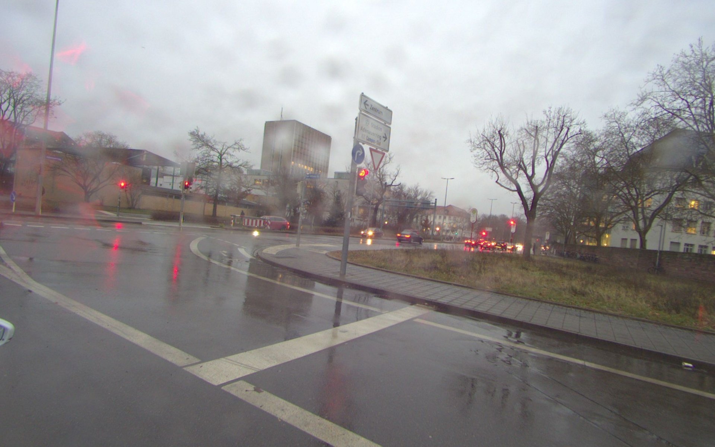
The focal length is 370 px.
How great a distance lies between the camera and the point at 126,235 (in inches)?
584

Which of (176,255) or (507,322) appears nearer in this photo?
(507,322)

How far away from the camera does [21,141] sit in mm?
12424

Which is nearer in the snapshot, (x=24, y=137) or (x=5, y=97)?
(x=24, y=137)

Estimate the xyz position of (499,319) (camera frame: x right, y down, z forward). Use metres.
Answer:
(3.03, 1.79, 7.94)

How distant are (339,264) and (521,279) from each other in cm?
616

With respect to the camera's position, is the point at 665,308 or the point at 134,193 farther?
the point at 134,193

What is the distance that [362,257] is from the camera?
15487 millimetres

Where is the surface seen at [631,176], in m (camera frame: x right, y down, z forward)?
(24.52, -4.97, 33.05)

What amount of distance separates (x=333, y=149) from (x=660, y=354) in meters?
8.87

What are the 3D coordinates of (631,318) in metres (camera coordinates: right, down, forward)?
(6.67, 2.00, 9.00)

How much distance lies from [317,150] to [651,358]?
9.17 metres

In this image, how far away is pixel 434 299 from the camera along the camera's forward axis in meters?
8.93

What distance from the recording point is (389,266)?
523 inches

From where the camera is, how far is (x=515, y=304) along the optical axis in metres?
9.42

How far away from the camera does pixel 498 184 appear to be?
2704 cm

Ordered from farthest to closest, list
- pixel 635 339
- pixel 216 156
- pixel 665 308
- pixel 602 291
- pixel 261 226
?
pixel 216 156 > pixel 261 226 > pixel 602 291 > pixel 665 308 > pixel 635 339

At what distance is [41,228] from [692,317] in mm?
17960

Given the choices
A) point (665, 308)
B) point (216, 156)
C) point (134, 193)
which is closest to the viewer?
point (665, 308)

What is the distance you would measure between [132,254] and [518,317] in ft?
34.1

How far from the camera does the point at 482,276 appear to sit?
12.7 m

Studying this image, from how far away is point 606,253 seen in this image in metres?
45.9

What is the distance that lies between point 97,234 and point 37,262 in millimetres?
3299
